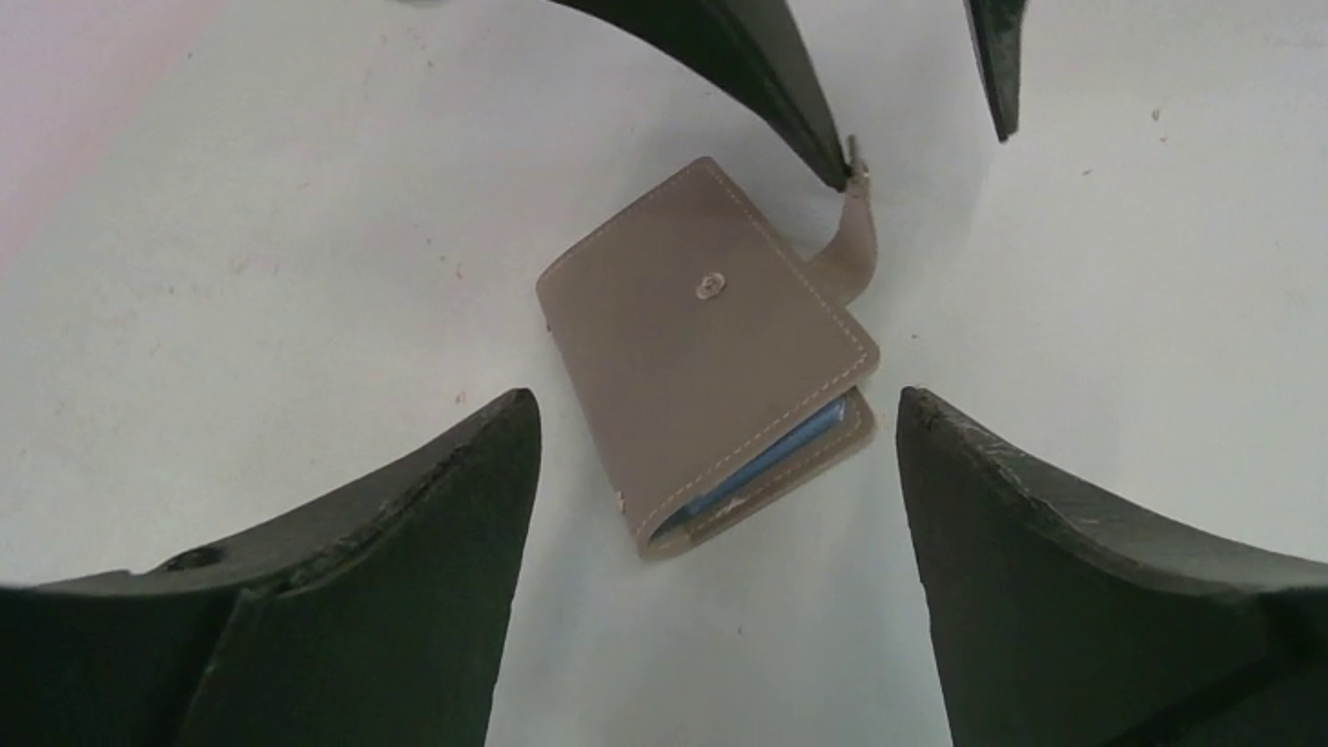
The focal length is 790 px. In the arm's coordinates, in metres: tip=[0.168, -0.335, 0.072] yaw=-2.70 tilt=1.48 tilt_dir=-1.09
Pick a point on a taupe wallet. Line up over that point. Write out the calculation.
Taupe wallet: pixel (720, 356)
Spot straight below the gripper: (824, 514)
Offset right in the picture ~ -0.021 m
Offset up in the picture ~ 0.041 m
Picture right, in the arm's axes = (cos(yaw), sin(yaw)) = (cos(-2.70), sin(-2.70)) = (-0.904, -0.427)
Picture up, in the arm's axes = (-sin(yaw), cos(yaw)) = (0.427, -0.904)
Move = offset right * picture right + offset up * picture up = -0.021 * (-0.904, -0.427) + 0.041 * (0.427, -0.904) = (0.036, -0.028) m
New position = tip + move = (0.168, -0.335) + (0.036, -0.028) = (0.204, -0.363) m
Length of the move = sqrt(0.036**2 + (-0.028)**2) = 0.046 m
Lined up to begin with (within 0.02 m)? 0.046 >= 0.02, so no
